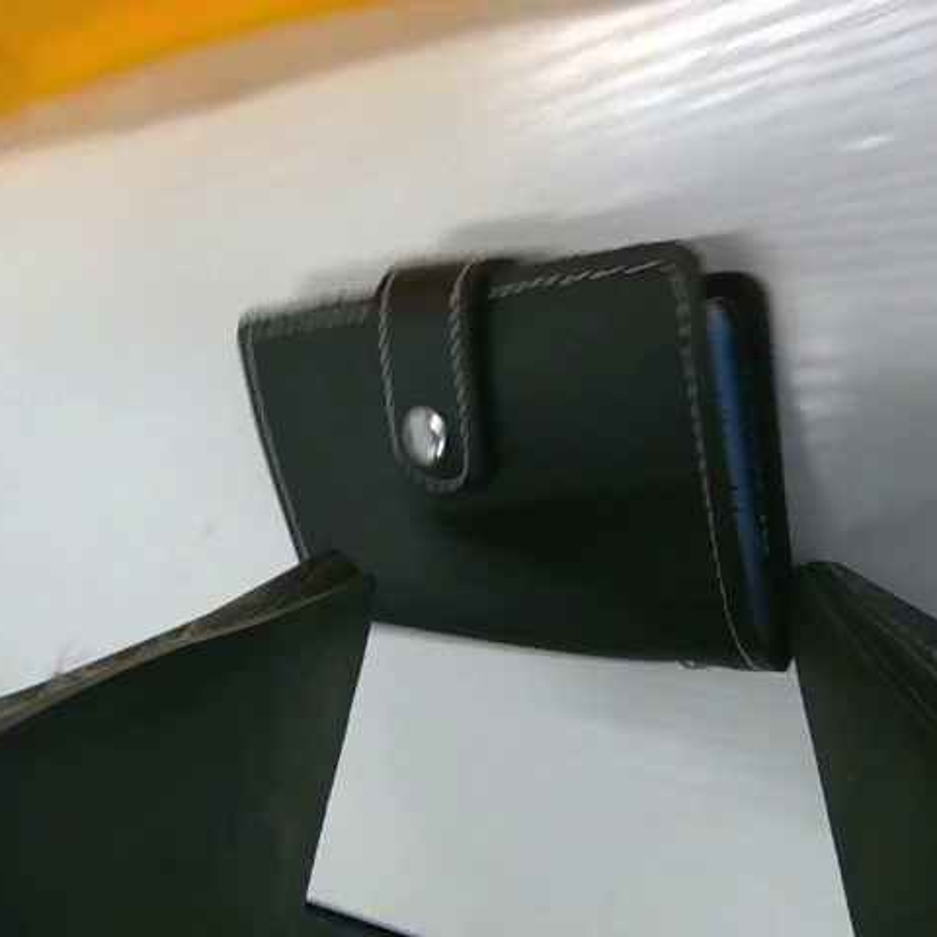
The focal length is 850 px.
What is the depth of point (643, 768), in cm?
19.3
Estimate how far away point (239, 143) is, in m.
0.18
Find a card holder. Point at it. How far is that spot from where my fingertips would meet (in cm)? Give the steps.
Where the fingertips would meet: pixel (576, 568), depth ≈ 14.9 cm
Card holder: pixel (514, 410), depth ≈ 14.8 cm
Forward = object depth - fingertip depth = 14.8 - 14.9 = -0.1 cm
Right of the fingertips ≈ -1.1 cm
Down from the fingertips ≈ -2.8 cm
Straight-line distance = √(forward² + right² + down²) = √((-0.1)² + (-1.1)² + (-2.8)²) = 3.0 cm
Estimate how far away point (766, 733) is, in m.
0.17
